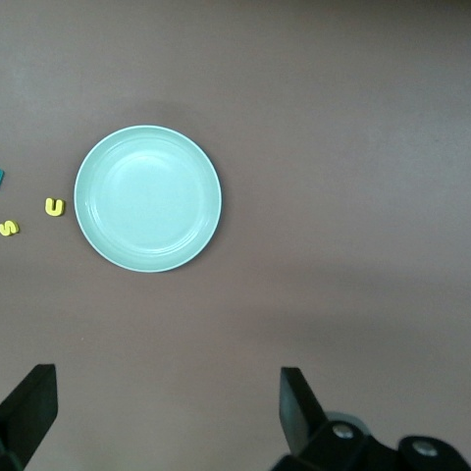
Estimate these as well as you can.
Input: With the gripper opened to 5.3 inches, will the blue plate seen at (147, 186) fit between the fingers? True or false?
Output: False.
Input: Report the depth value at the blue plate seen at (147, 186).
Output: About 20.8 inches.
